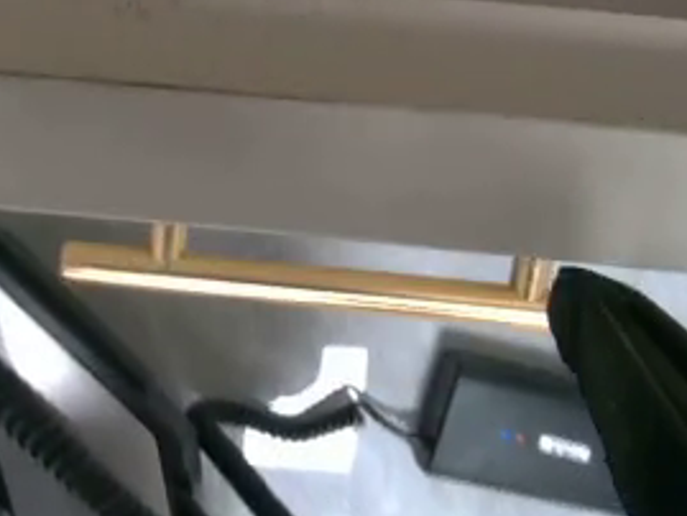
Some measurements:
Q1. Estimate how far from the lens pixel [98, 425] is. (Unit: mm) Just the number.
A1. 424

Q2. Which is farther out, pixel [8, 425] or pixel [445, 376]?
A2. pixel [445, 376]

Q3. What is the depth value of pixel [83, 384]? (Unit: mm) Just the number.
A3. 420

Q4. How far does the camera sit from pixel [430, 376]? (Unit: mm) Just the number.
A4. 735

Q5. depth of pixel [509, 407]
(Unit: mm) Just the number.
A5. 709

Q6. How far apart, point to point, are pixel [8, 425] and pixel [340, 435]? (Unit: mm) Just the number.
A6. 376

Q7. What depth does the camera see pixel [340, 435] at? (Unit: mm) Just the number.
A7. 727

